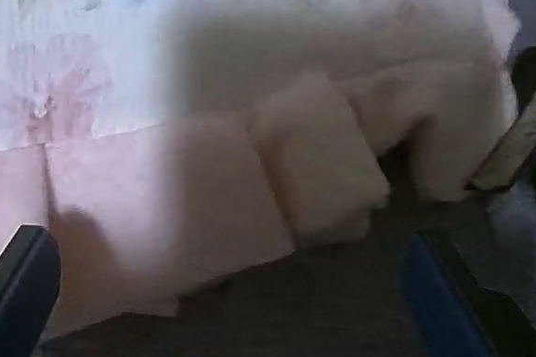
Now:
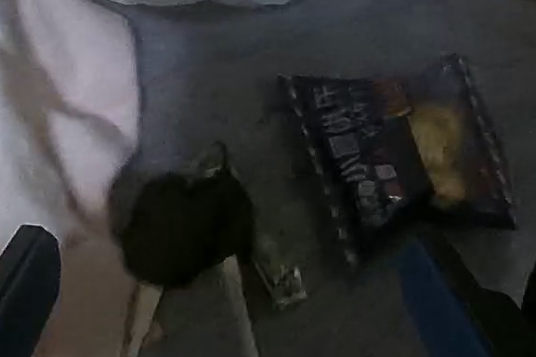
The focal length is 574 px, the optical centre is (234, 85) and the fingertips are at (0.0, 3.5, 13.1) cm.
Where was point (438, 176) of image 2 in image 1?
out of view
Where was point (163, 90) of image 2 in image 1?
out of view
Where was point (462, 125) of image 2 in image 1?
out of view
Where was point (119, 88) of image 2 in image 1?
out of view
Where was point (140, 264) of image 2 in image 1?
[523, 99]
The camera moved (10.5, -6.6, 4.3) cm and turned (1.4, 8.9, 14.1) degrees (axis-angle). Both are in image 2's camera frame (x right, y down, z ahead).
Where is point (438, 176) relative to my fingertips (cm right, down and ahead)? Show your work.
Match in image 1: out of view, so can't triangulate
Estimated depth ≈ 19.6 cm
Right of the camera ≈ 7.4 cm
Down from the camera ≈ 3.3 cm
Offset = (right, down, depth) - fingertips = (7.4, 3.3, 19.6) - (0.0, 3.5, 13.1) = (7.4, -0.2, 6.5) cm
Would the fingertips close on that exact spot? no
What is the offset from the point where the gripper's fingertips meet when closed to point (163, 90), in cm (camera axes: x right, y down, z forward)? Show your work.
Match in image 1: out of view, so can't triangulate
Estimated depth ≈ 21.6 cm
Right of the camera = (x - centre x) × depth / focal length = (163 - 234) × 21.6 / 574 = -2.7 cm
Down from the camera = (y - centre y) × depth / focal length = (90 - 85) × 21.6 / 574 = 0.2 cm
Offset = (right, down, depth) - fingertips = (-2.7, 0.2, 21.6) - (0.0, 3.5, 13.1) = (-2.7, -3.3, 8.5) cm
Would the fingertips close on that exact spot? no
